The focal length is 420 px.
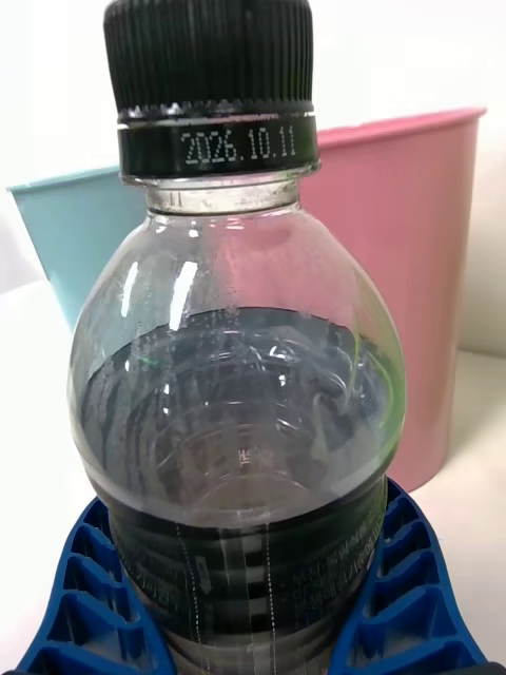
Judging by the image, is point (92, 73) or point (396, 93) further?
point (92, 73)

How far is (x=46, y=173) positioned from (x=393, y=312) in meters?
0.728

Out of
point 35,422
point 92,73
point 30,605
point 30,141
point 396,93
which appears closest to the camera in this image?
point 30,605

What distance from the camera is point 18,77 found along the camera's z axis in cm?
65.1

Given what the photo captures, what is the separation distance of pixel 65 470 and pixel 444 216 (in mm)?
343

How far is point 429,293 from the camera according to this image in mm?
213

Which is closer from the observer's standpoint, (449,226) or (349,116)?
(449,226)

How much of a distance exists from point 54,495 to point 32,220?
21.7 centimetres

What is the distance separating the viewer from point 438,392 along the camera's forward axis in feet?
0.825

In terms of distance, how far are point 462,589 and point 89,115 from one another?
685mm

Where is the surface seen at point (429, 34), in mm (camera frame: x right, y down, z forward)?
(142, -240, 320)

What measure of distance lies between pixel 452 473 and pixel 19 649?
0.286 meters

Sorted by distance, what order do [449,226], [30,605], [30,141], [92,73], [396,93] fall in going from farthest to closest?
[30,141] → [92,73] → [396,93] → [30,605] → [449,226]

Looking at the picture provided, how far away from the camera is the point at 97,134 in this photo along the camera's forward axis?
0.600m

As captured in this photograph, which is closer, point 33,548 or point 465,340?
point 33,548

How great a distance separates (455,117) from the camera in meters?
0.178

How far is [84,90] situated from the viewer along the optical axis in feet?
1.883

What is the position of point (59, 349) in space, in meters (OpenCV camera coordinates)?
(-0.273, 0.013, 0.597)

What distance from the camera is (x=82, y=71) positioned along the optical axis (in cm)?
56.1

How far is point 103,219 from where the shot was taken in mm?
303

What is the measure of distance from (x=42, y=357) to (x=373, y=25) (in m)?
0.544

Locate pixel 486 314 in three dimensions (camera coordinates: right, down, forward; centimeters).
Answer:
(22.6, -2.5, 39.2)

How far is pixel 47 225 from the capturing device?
1.016 feet
